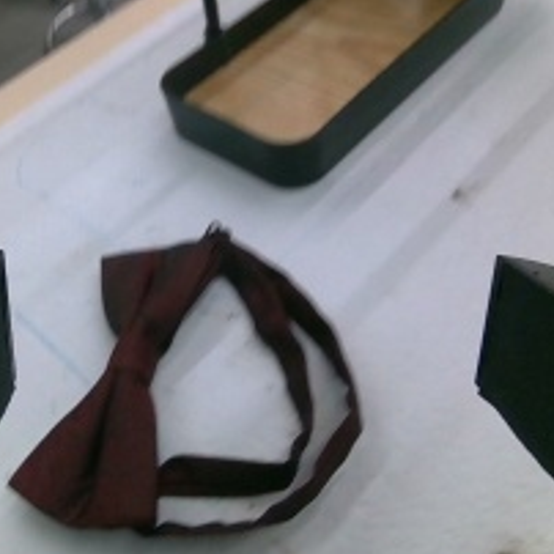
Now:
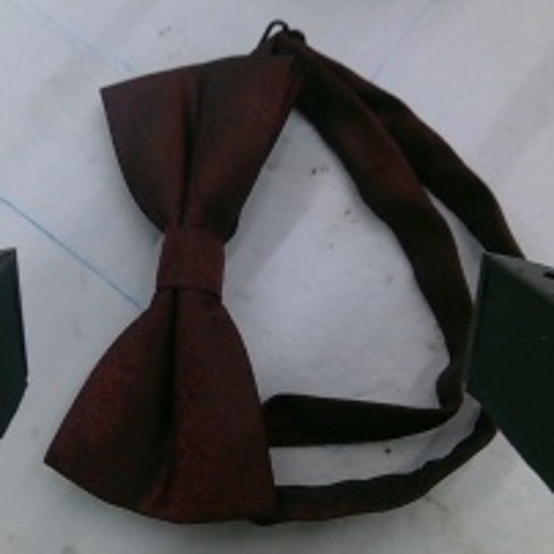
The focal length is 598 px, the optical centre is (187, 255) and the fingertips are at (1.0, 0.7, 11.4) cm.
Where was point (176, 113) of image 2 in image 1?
[144, 272]
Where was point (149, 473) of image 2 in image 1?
[78, 494]
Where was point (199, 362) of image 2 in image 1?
[123, 417]
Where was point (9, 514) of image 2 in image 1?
out of view
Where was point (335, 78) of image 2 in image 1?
[245, 256]
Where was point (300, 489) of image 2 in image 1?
[183, 525]
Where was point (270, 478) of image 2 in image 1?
[156, 504]
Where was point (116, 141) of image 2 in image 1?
[103, 286]
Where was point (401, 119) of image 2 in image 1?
[285, 283]
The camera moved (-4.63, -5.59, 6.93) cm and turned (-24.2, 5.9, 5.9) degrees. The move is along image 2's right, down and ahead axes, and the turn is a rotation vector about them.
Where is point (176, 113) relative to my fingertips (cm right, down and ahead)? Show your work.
Match in image 1: (144, 272)
Lens distortion: small
With the camera's turn undone = (144, 272) rotated by (24.2, -5.9, -5.9) degrees = (63, 14)
Shift in x = 63 - 176 = -113 px
Pixels from centre = 63 - 187 = -124 px
Depth = (focal length * move right - pixels from centre * move ahead) / shift = (598 * (-4.63) - (-124) * 6.93) / (-113) = (-2768.74 - (-859.32)) / (-113) = -1909.42 / (-113) = 16.9 cm
Right of the camera = (x - centre x) * depth / focal length = (176 - 187) * 16.9 / 598 = -0.3 cm
Down from the camera = (y - centre y) * depth / focal length = (113 - 255) * 16.9 / 598 = -4.0 cm
From the fingertips = (right, down, depth) - fingertips = (-0.3, -4.0, 16.9) - (1.0, 0.7, 11.4) = (-1.3, -4.7, 5.5) cm
Would the fingertips close on that exact spot? no
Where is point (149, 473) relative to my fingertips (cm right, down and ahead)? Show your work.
Match in image 1: (78, 494)
Lens distortion: small
With the camera's turn undone = (78, 494) rotated by (24.2, -5.9, -5.9) degrees = (34, 244)
Shift in y = 244 - 473 = -229 px
Pixels from centre = 244 - 255 = -11 px
Depth = (focal length * move down - pixels from centre * move ahead) / shift = (598 * (-5.59) - (-11) * 6.93) / (-229) = (-3342.82 - (-76.23)) / (-229) = -3266.59 / (-229) = 14.3 cm
Right of the camera = (x - centre x) * depth / focal length = (149 - 187) * 14.3 / 598 = -0.9 cm
Down from the camera = (y - centre y) * depth / focal length = (473 - 255) * 14.3 / 598 = 5.2 cm
From the fingertips = (right, down, depth) - fingertips = (-0.9, 5.2, 14.3) - (1.0, 0.7, 11.4) = (-1.9, 4.5, 2.9) cm
Would the fingertips close on that exact spot? no
